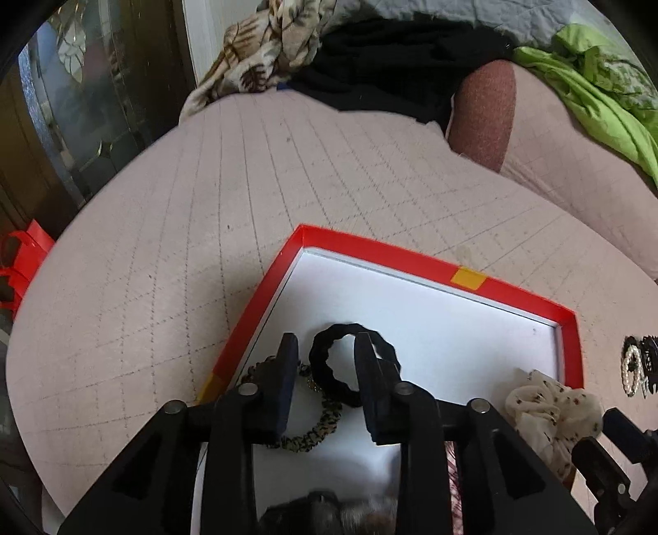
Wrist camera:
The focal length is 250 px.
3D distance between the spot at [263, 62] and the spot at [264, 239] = 0.447 m
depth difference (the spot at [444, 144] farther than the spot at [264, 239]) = 0.141 m
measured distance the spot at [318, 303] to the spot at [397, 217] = 0.127 m
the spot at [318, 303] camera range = 0.179 m
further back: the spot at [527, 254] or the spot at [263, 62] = the spot at [263, 62]
